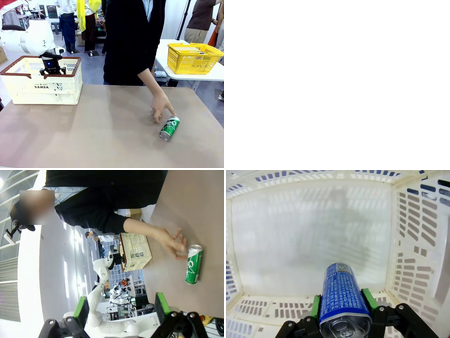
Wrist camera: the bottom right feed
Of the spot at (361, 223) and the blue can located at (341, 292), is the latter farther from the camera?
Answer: No.
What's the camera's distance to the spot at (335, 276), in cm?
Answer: About 15 centimetres.
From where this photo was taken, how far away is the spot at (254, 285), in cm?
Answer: 25 centimetres, roughly.
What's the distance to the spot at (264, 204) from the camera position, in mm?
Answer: Roughly 197 millimetres.
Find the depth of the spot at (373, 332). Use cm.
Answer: I'd say 7 centimetres.
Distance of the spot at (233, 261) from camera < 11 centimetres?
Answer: No.
